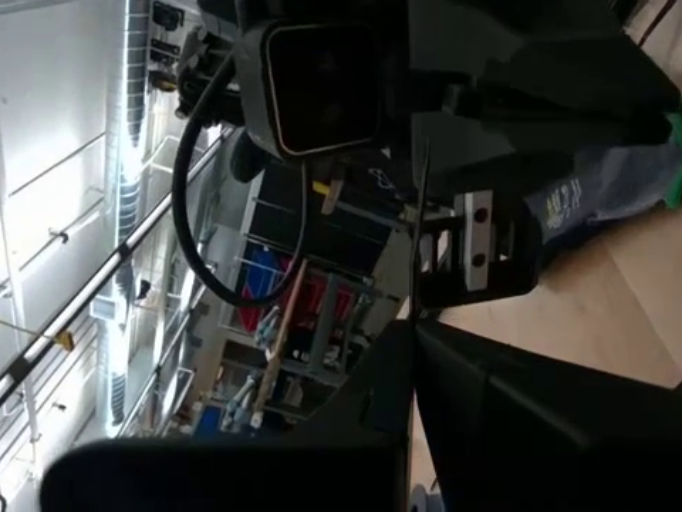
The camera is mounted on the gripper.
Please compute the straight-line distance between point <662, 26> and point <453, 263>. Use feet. 1.2 ft
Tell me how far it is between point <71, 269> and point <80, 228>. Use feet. 1.3 ft
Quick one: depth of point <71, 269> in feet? 14.6 ft
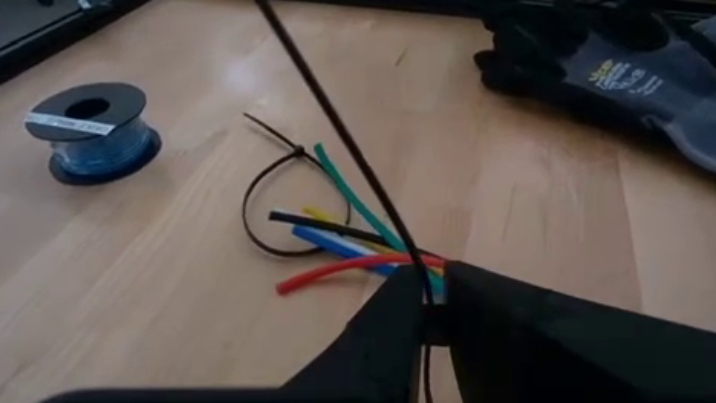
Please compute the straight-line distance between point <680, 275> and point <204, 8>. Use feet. 1.6 ft
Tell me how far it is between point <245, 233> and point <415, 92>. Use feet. 0.6 ft
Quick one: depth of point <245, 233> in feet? 0.9 ft
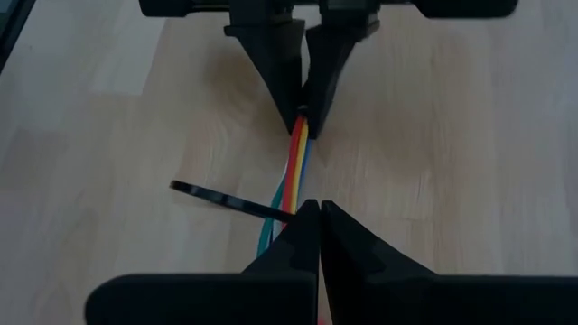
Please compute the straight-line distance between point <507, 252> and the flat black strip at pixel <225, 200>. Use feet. 0.6 ft
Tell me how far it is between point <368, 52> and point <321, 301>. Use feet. 0.6 ft
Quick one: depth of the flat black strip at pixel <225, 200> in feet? 0.6 ft
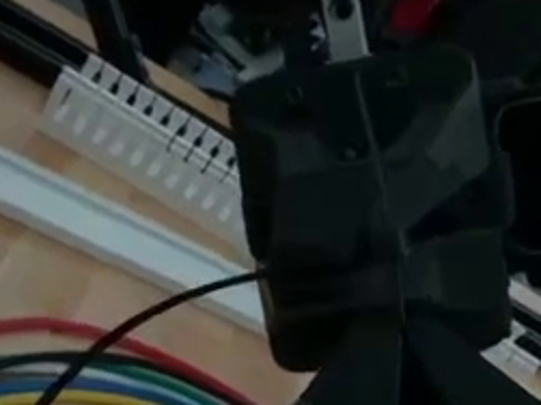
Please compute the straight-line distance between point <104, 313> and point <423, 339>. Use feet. 1.0 ft
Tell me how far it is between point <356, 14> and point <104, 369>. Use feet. 0.7 ft
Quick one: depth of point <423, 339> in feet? 0.3 ft
